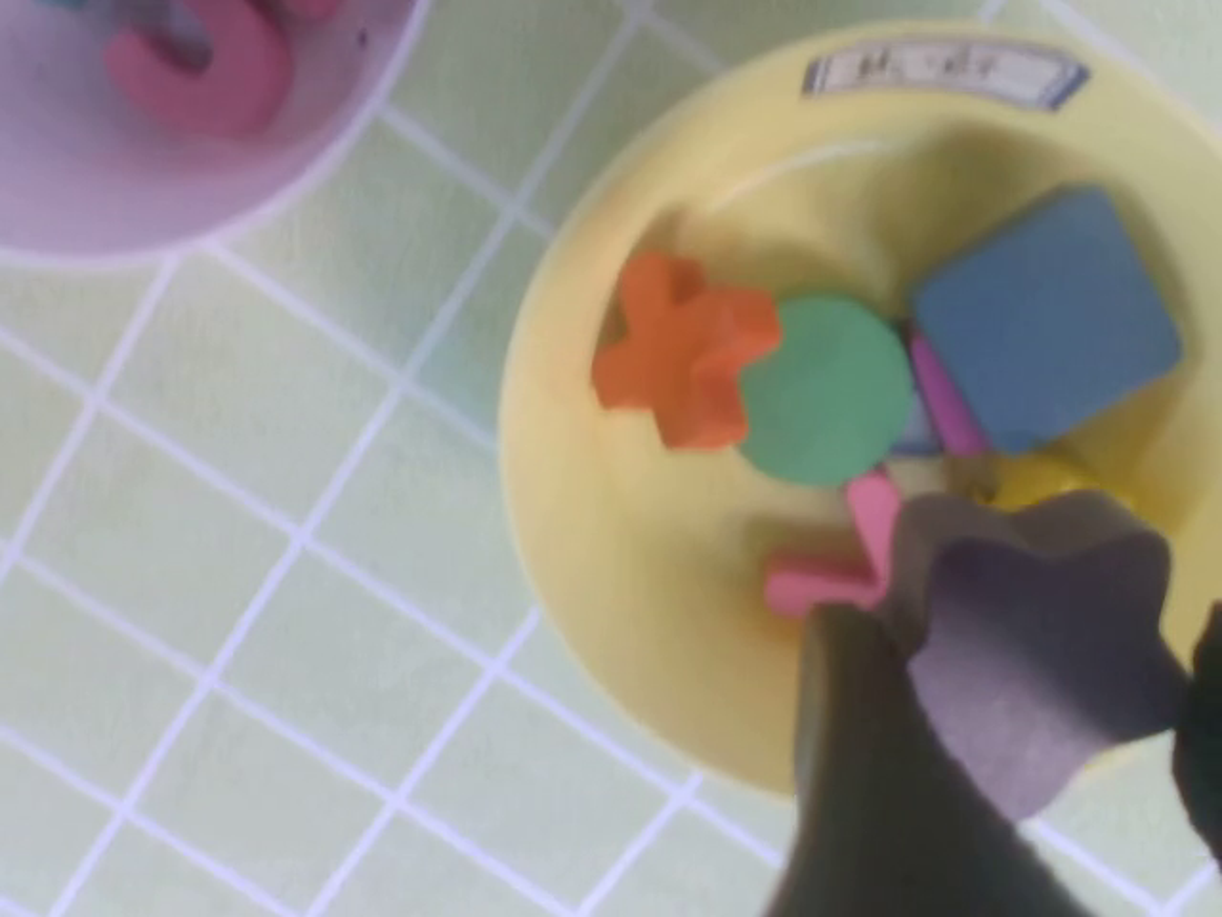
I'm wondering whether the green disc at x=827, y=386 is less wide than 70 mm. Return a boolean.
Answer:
true
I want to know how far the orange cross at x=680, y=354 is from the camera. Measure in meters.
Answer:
0.204 m
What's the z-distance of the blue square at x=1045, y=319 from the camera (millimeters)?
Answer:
193 mm
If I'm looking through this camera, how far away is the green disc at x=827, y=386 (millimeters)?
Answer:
210 mm
